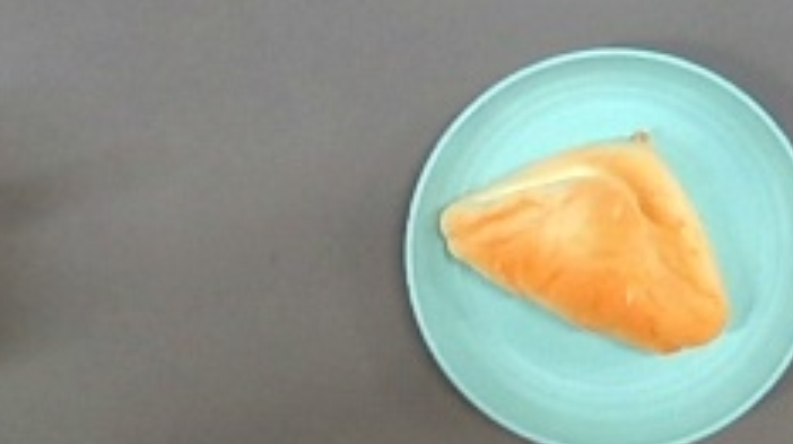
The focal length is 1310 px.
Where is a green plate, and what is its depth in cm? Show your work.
Position in the image: (550, 381)
Opposite edges: (470, 110), (758, 397)
Size in pixels = √((758 − 470)² + (397 − 110)²) = 407 px
True size ≈ 19.7 cm
Depth = focal length × true size ÷ size in pixels = 1310 × 19.7 ÷ 407 = 63.4 cm
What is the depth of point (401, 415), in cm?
65.7
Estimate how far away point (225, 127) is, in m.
0.645
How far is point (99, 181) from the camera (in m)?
0.649
